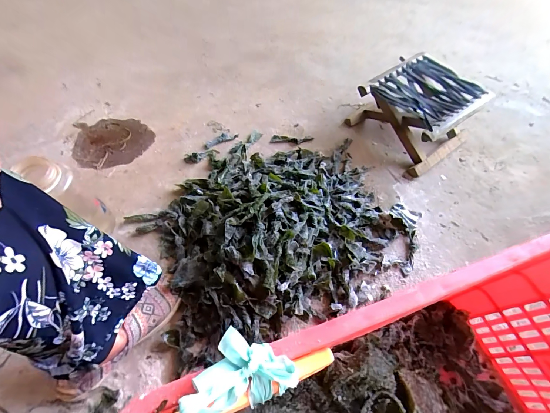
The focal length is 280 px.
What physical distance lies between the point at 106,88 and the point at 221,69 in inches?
14.23

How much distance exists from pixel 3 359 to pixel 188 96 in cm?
71.0

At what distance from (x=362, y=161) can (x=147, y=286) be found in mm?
567

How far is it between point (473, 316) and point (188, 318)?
506mm

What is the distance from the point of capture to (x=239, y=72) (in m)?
0.954

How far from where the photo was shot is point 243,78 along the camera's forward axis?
954 mm

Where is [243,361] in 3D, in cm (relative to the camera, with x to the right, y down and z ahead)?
(-2.4, 11.8, 21.1)

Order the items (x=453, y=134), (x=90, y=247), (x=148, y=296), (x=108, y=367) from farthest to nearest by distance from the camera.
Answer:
(x=453, y=134) → (x=148, y=296) → (x=108, y=367) → (x=90, y=247)

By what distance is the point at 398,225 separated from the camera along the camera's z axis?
2.043 feet

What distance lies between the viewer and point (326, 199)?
0.585 m

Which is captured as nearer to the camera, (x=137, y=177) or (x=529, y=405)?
(x=529, y=405)

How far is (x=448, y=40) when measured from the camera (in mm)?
1097

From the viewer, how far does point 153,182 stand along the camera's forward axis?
659mm

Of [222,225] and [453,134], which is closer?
[222,225]

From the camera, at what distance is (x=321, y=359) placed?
23.4 centimetres

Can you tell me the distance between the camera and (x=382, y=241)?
58.0cm

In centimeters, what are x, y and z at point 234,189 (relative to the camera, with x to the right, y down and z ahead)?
(-8.9, -3.7, 59.8)

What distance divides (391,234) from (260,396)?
0.479m

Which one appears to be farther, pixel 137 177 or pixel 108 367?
pixel 137 177

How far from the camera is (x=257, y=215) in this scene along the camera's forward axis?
1.636ft

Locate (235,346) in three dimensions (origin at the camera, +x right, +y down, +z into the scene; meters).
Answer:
(-0.031, 0.108, 0.212)

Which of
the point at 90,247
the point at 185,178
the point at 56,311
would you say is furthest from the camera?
the point at 185,178

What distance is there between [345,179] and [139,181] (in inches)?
19.34
